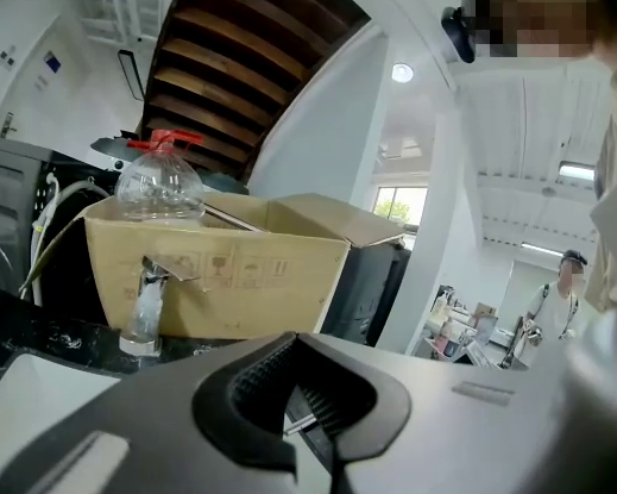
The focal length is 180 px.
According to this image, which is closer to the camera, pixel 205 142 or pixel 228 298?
pixel 228 298

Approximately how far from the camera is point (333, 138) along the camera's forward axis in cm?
96.8

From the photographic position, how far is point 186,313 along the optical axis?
28.9 cm

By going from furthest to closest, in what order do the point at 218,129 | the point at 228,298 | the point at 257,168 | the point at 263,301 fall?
1. the point at 257,168
2. the point at 218,129
3. the point at 263,301
4. the point at 228,298

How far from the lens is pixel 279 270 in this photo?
0.357 meters

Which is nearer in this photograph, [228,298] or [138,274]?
[138,274]

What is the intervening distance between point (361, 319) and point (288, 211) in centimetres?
81.7

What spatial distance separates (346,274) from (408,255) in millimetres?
780

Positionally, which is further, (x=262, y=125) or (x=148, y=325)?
(x=262, y=125)

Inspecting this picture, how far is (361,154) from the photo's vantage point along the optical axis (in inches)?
30.40

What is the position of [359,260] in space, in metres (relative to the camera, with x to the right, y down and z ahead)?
(0.284, 0.072, 0.981)

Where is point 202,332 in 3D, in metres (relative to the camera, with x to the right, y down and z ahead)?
(-0.220, 0.181, 0.317)

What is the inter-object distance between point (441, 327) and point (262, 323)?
96.1cm

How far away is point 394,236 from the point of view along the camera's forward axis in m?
0.517

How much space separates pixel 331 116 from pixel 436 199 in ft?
3.216

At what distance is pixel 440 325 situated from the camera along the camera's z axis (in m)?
1.479

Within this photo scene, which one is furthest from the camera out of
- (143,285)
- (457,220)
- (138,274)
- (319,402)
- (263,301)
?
(457,220)

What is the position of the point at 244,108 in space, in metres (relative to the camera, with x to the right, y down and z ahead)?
(-0.555, -1.255, 1.325)

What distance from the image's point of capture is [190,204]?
412 mm

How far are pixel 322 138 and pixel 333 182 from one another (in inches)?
16.11

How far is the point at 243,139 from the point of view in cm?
157.9

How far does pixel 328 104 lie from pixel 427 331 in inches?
86.82

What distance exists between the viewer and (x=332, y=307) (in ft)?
3.287
